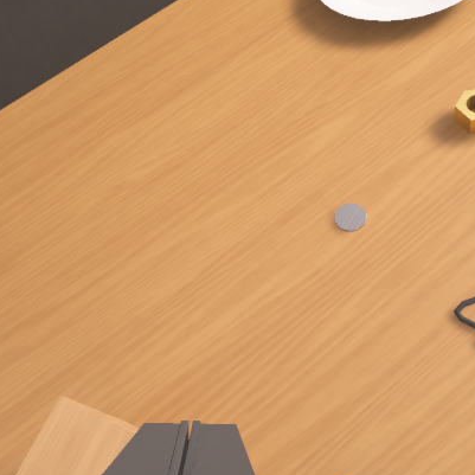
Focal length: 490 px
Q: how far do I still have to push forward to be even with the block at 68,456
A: 10.1 centimetres
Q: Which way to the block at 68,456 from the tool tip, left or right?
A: Left
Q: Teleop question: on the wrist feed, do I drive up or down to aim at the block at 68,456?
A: Down
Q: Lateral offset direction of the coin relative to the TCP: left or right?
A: Right
